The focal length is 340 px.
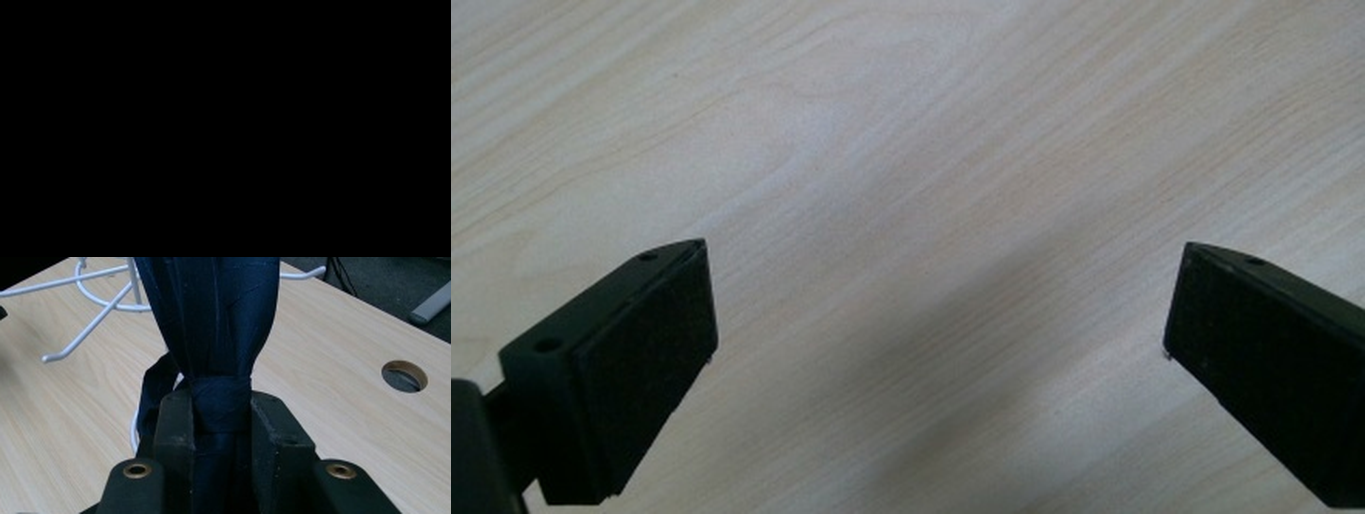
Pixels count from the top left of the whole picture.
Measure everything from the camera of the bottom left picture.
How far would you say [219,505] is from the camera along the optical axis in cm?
9.2

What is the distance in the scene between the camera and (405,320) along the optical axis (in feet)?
4.463

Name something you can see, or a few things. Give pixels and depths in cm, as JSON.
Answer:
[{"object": "bunched dark navy fabric strap", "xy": [214, 311], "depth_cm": 9.1}]

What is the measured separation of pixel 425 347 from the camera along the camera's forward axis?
1.454 ft

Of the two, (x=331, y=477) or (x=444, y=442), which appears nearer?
(x=331, y=477)

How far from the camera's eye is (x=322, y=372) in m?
0.421

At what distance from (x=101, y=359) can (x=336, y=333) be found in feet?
1.024

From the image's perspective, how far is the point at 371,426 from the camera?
0.377 m

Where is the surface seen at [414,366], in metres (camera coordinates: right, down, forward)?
(0.224, -0.022, 0.427)

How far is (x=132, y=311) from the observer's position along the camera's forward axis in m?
0.493

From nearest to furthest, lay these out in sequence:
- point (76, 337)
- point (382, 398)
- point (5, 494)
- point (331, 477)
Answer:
point (331, 477), point (5, 494), point (382, 398), point (76, 337)

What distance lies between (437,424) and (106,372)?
1.268 ft

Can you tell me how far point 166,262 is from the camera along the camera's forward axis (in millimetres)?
88

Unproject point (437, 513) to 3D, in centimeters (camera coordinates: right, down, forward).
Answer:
(19.2, 11.7, 32.3)

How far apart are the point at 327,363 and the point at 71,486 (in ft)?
1.080

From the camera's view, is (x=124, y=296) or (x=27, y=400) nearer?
(x=27, y=400)

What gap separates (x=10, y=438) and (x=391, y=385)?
1.489 feet

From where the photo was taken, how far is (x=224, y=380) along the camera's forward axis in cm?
9.5
